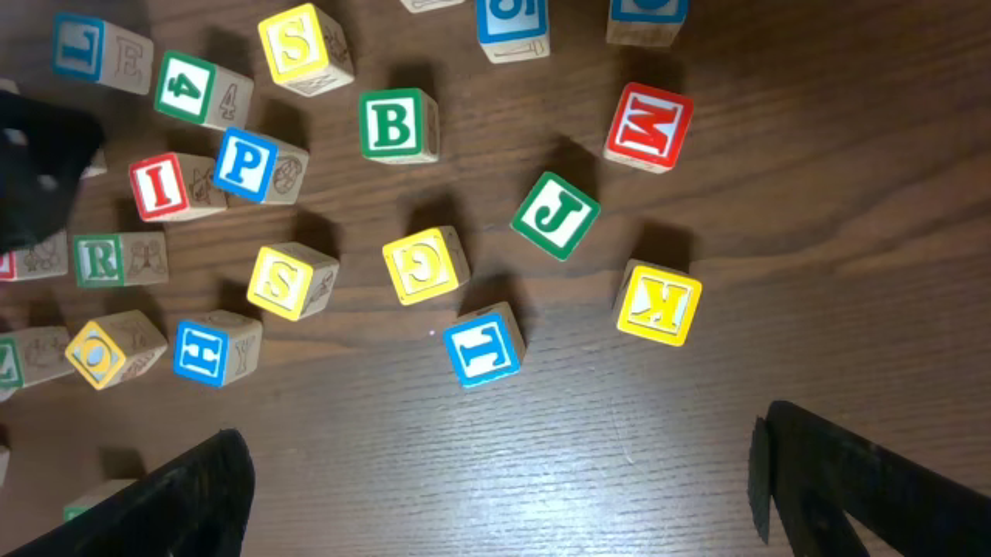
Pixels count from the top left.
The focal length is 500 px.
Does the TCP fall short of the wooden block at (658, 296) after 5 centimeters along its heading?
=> yes
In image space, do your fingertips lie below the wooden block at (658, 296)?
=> yes
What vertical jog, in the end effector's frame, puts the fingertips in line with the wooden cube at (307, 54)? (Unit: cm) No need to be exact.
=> 7 centimeters up
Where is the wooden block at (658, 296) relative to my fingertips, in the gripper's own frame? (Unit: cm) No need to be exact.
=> 7 centimeters right, 3 centimeters down, 12 centimeters forward
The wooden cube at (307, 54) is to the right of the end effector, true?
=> no
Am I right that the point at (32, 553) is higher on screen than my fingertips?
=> no
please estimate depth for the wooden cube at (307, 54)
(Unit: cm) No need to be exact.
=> 23 centimeters
